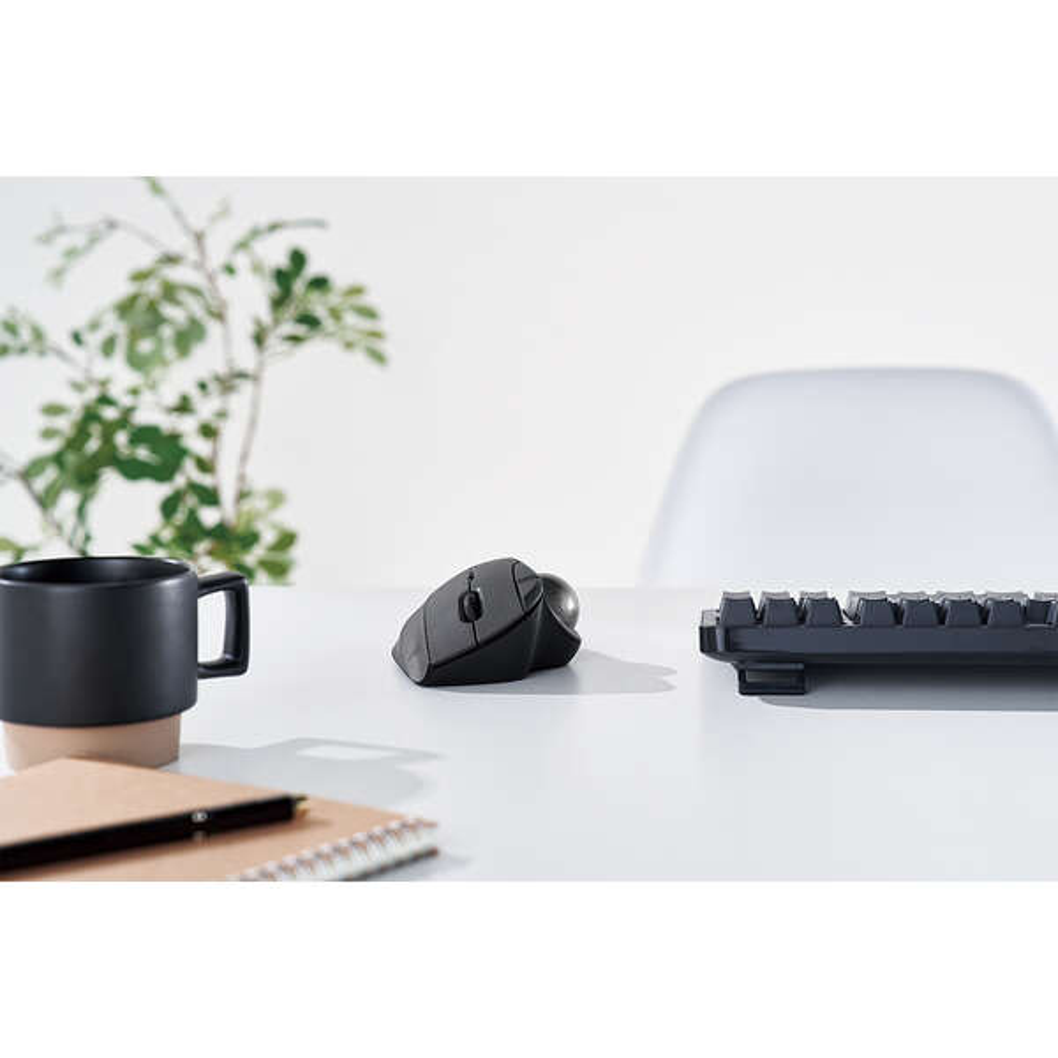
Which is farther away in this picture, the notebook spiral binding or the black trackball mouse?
The black trackball mouse.
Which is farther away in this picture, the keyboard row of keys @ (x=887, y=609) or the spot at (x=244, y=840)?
The keyboard row of keys @ (x=887, y=609).
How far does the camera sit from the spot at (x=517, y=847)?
28.0 inches.
